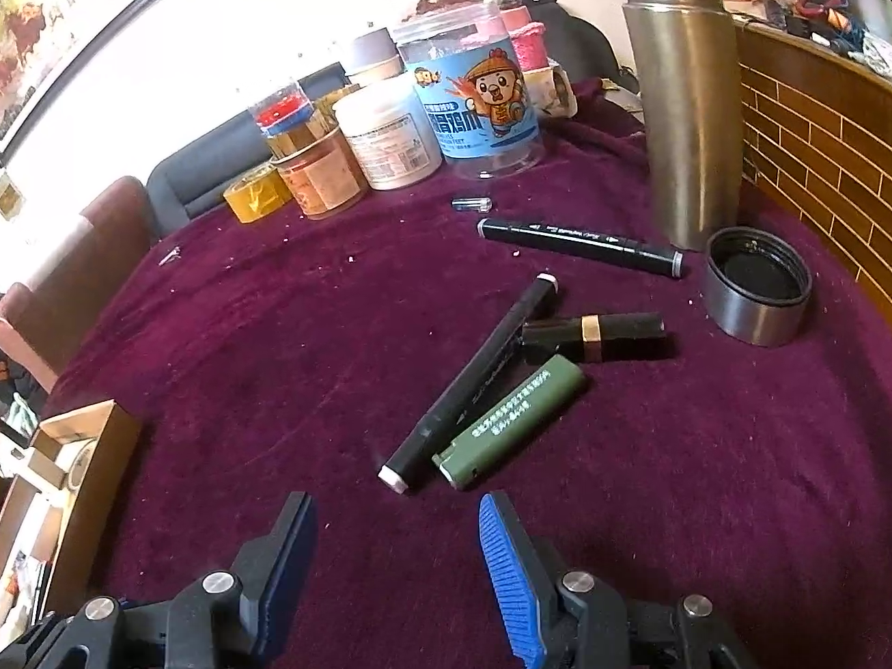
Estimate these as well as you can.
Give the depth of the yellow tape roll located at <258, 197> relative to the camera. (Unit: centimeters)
approx. 50 cm
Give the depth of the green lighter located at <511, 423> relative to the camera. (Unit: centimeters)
approx. 18 cm
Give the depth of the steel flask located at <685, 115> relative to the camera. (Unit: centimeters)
approx. 15 cm
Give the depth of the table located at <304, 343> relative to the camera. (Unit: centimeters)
approx. 30 cm
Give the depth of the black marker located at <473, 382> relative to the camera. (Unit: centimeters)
approx. 20 cm
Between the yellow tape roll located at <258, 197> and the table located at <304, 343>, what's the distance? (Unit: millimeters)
approx. 328 mm
